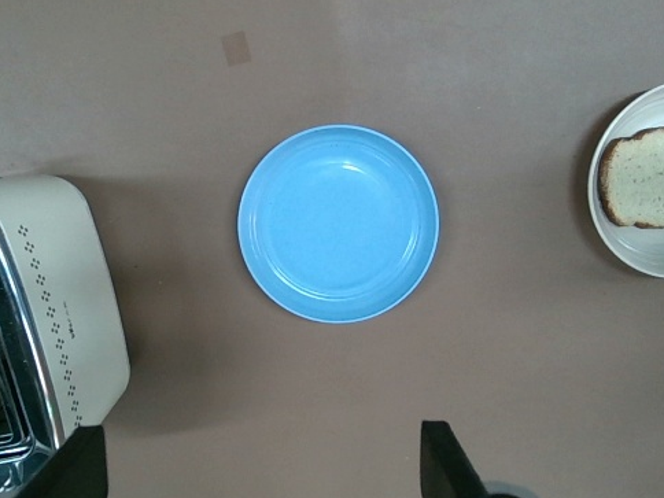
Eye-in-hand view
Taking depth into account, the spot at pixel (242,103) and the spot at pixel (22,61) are 222 millimetres apart.
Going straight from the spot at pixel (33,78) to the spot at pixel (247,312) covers 319 millimetres.
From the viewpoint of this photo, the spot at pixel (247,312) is 562 millimetres away.
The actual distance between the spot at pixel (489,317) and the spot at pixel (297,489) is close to 287 millimetres.
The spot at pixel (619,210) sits 551 millimetres from the camera.
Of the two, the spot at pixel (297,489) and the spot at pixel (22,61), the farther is the spot at pixel (297,489).
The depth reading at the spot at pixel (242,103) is 523 millimetres.
